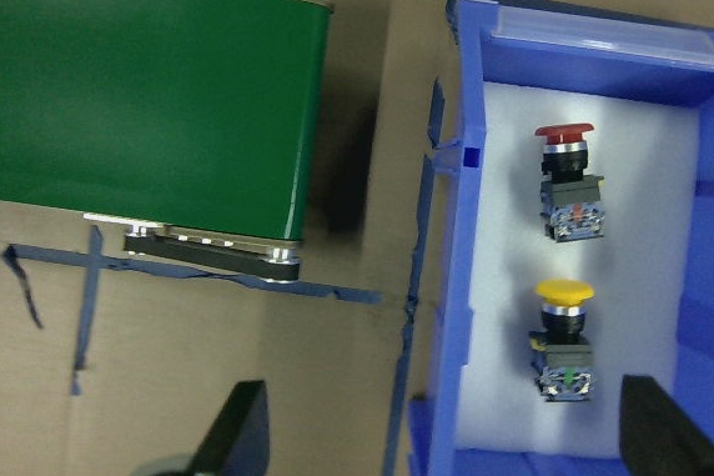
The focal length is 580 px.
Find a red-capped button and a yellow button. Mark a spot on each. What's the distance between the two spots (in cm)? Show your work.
Red-capped button: at (561, 133), depth ~ 38.5 cm
Yellow button: at (561, 291), depth ~ 39.0 cm
Difference across the image ~ 10.6 cm
Depth difference = 39.0 - 38.5 = 0.5 cm
Straight-line distance = sqrt(difference across the image**2 + depth difference**2) = sqrt(10.6**2 + 0.5**2) = 10.6 cm
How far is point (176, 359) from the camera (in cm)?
43.6
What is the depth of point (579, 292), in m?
0.386
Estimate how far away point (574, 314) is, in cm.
38.6
